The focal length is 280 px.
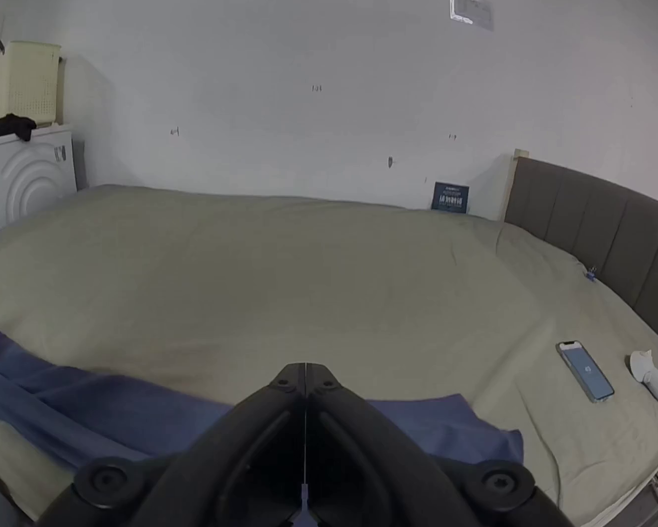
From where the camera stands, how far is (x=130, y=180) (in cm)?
114.7

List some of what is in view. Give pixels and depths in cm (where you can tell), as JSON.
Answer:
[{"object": "wide bed", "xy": [244, 275], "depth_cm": 52.1}, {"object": "cream basket", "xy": [25, 81]}, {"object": "plain white wall", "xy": [296, 41], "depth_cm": 90.6}, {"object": "grey padded headboard", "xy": [632, 241]}]

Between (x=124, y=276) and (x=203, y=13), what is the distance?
1.174m

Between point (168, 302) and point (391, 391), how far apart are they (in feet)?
1.186

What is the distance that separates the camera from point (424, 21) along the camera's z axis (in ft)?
2.803

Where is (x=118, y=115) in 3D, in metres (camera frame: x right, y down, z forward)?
(-1.030, -0.712, 0.997)

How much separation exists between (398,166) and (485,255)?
0.594 meters

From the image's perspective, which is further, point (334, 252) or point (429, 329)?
point (334, 252)

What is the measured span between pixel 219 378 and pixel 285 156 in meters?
1.011

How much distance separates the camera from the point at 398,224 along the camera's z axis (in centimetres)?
90.0

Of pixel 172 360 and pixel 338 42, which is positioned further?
pixel 338 42

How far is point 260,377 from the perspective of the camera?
318 millimetres

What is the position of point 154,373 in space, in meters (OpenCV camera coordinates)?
(-0.210, 0.139, 0.287)

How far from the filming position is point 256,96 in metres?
1.008

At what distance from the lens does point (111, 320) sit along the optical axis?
0.348 metres

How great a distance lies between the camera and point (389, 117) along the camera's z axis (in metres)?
1.054

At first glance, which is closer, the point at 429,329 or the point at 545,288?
the point at 429,329

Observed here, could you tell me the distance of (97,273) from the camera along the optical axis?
0.444m
